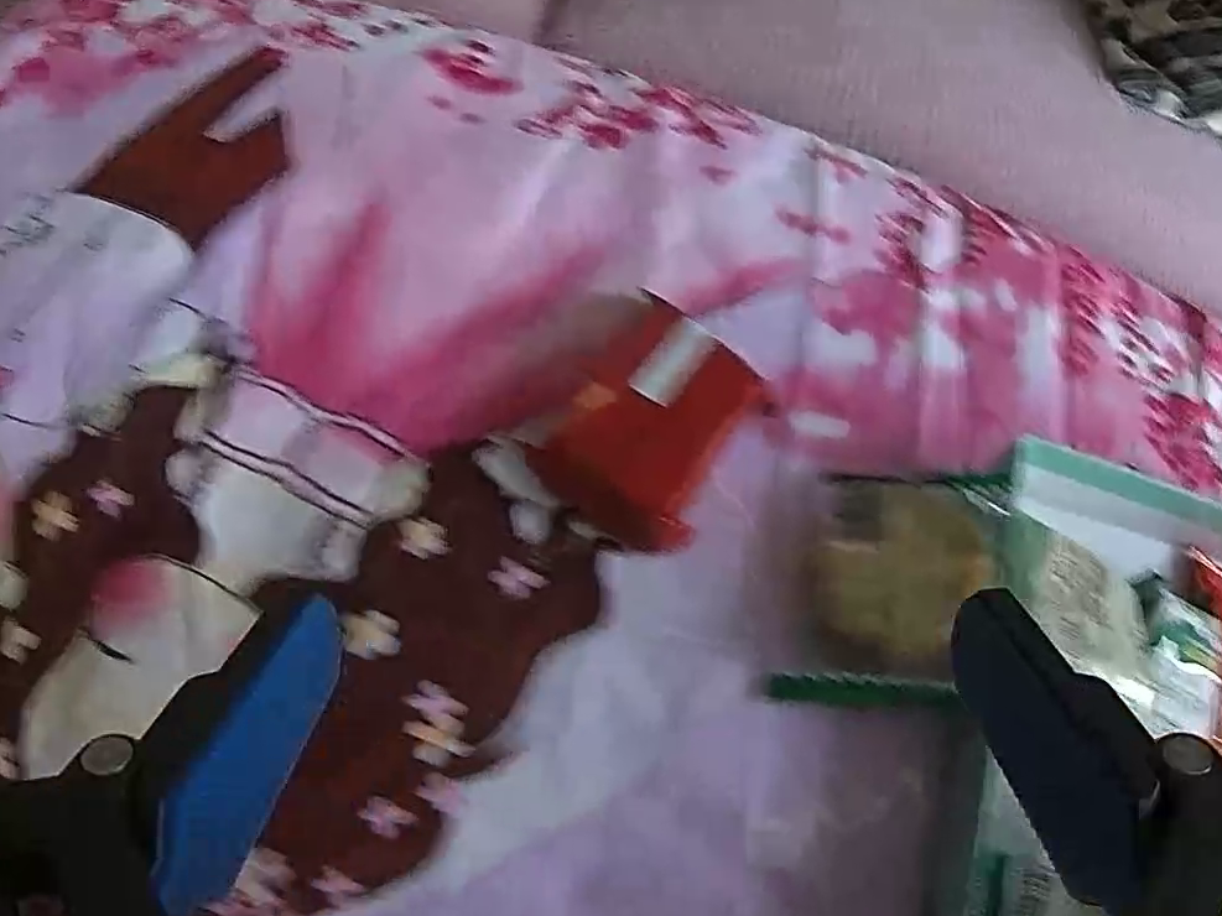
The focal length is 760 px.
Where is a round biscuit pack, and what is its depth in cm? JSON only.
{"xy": [898, 566], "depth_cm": 20.3}
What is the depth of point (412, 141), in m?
0.28
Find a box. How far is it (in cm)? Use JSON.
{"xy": [1201, 510], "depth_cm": 23.6}
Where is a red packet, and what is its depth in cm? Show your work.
Position in the image: (644, 430)
Opposite edges: (576, 512), (725, 348)
Size in the image = √((725 - 576)² + (512 - 348)²) = 222 px
True size ≈ 6.6 cm
Distance from the camera = focal length · true size / size in the image = 760 · 6.6 / 222 = 22.6 cm
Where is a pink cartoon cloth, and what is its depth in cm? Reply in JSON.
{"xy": [420, 225], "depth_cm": 26.2}
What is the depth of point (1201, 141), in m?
0.42
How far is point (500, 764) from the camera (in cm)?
17.8
